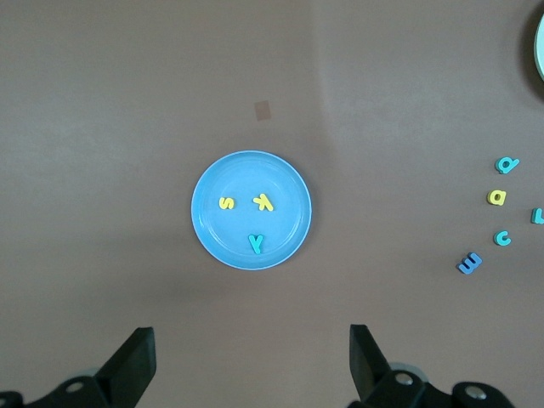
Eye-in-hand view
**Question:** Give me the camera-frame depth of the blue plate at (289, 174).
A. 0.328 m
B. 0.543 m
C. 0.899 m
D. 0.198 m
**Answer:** B

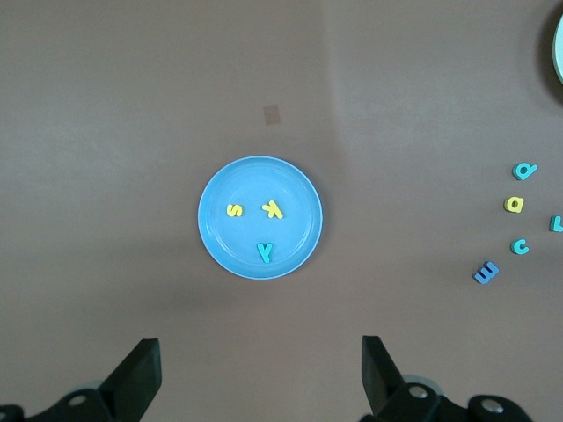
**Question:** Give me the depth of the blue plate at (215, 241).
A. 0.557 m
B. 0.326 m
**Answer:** A

